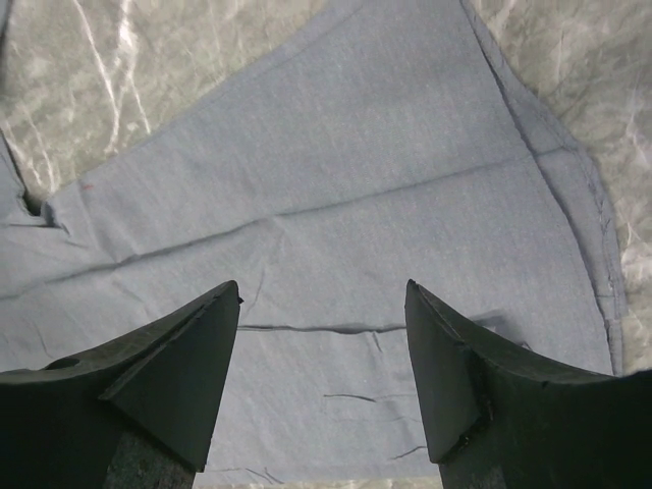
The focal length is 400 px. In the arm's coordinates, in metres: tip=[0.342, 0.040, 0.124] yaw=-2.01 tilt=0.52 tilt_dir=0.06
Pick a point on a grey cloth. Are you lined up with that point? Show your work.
Grey cloth: at (379, 155)
Where the gripper would land: (375, 200)
Offset right in the picture ≈ 0.001 m
Offset up in the picture ≈ 0.027 m
Picture right, in the arm's axes = (cos(yaw), sin(yaw)) = (cos(-2.01), sin(-2.01)) = (-0.425, -0.905)
Picture up, in the arm's axes = (-sin(yaw), cos(yaw)) = (0.905, -0.425)
Move = offset right · picture right + offset up · picture up = 0.001 · (-0.425, -0.905) + 0.027 · (0.905, -0.425) = (0.024, -0.012) m
Target = tip + move = (0.342, 0.040) + (0.024, -0.012) = (0.366, 0.028) m
Length of the move = √(0.024² + (-0.012)²) = 0.027 m
Lined up (within 0.02 m)? 0.027 ≥ 0.02, so no
